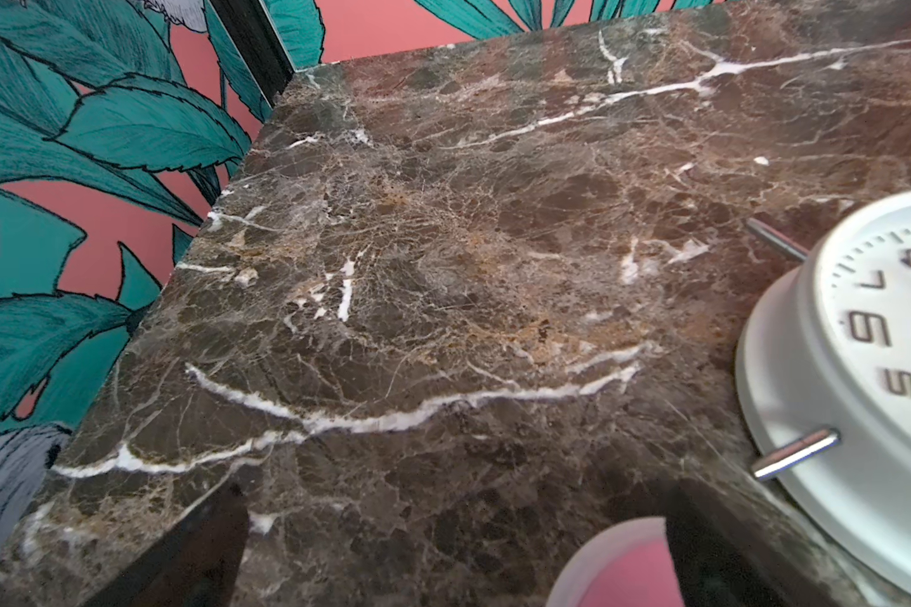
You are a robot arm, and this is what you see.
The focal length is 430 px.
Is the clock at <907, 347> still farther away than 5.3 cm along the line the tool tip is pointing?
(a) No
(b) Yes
a
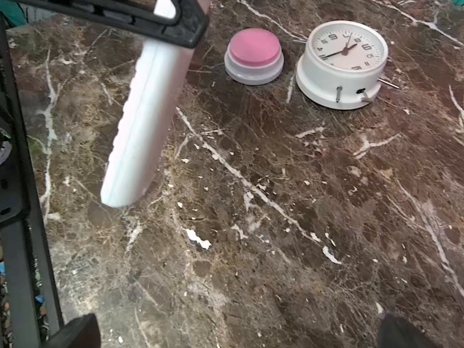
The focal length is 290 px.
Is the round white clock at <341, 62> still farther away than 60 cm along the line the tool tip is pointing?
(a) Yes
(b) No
b
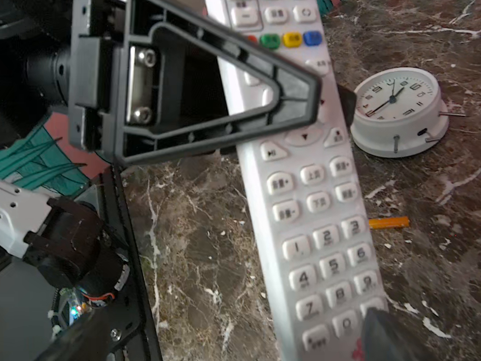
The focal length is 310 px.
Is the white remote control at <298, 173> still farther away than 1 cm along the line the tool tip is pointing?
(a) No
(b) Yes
b
